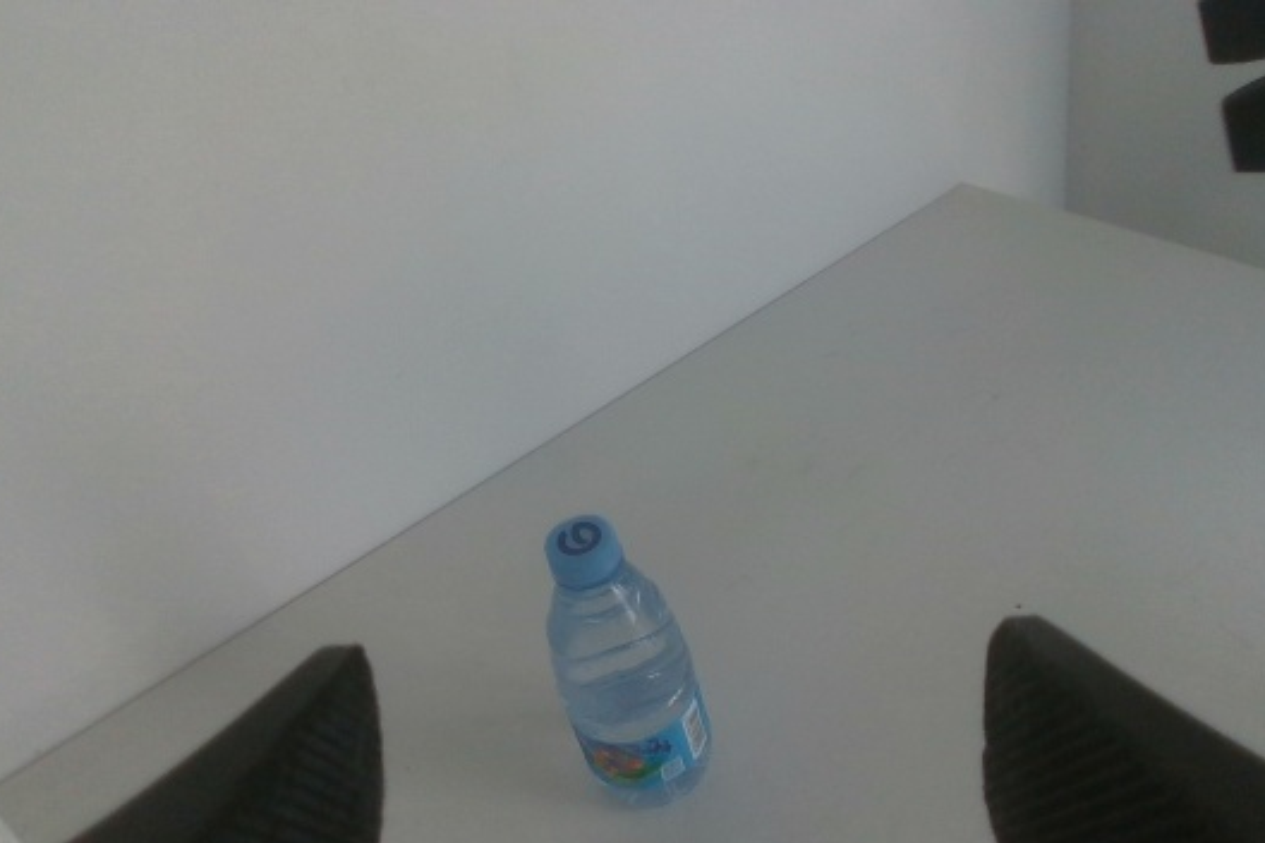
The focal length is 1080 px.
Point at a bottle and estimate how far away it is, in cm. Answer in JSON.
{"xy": [626, 681], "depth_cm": 47.8}
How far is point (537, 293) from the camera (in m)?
0.727
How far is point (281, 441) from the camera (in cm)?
66.3
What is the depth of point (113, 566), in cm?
63.6
